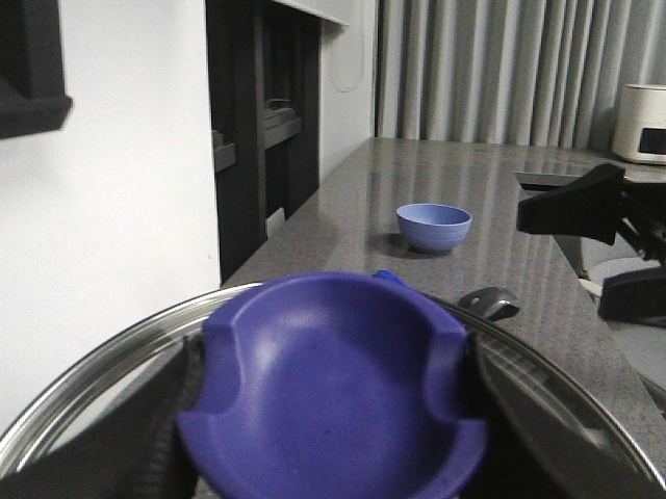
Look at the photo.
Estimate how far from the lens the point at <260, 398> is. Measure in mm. 104mm
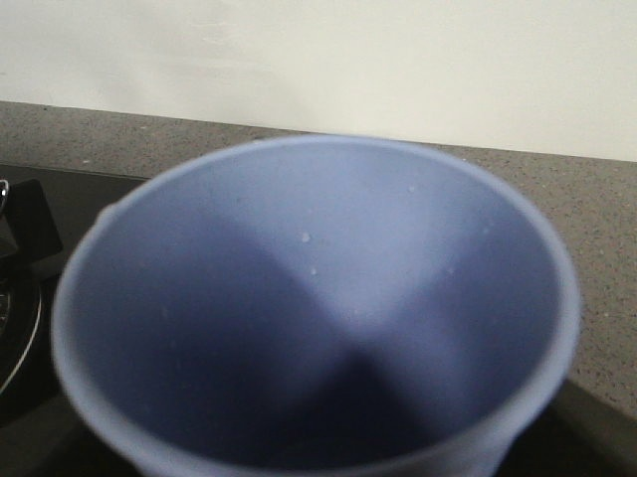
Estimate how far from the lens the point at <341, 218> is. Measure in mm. 135mm
